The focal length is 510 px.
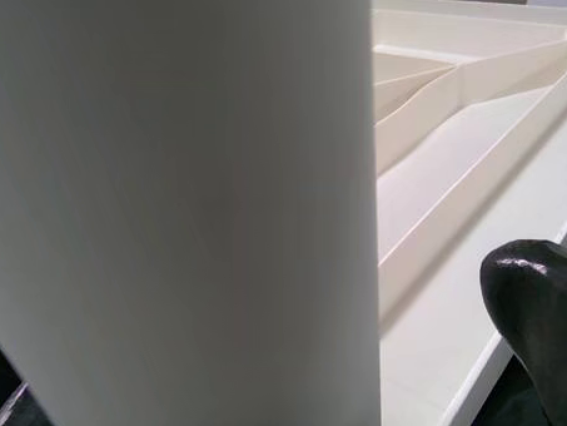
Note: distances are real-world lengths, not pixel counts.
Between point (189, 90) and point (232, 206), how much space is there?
13 mm

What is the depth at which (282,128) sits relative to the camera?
0.195 feet

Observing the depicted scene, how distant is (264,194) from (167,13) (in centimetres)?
2.2

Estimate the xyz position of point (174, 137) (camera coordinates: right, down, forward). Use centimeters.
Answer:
(-1.1, -0.8, 5.4)

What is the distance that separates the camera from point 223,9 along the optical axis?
0.051 meters

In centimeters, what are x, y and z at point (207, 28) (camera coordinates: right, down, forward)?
(-0.8, -1.8, 5.1)

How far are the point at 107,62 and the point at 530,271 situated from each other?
0.068m

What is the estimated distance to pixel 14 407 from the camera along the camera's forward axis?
0.068m

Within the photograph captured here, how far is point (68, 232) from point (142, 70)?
1.9cm

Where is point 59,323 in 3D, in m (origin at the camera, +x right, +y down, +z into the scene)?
(-0.027, 0.013, 0.061)

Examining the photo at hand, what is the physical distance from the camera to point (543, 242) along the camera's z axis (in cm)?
9.2

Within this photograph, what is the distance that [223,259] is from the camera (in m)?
0.059

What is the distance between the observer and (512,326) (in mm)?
85

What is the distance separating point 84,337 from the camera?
0.061m

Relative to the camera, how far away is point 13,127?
0.165ft

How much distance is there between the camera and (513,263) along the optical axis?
85 millimetres

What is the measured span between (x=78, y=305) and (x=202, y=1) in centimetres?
3.6
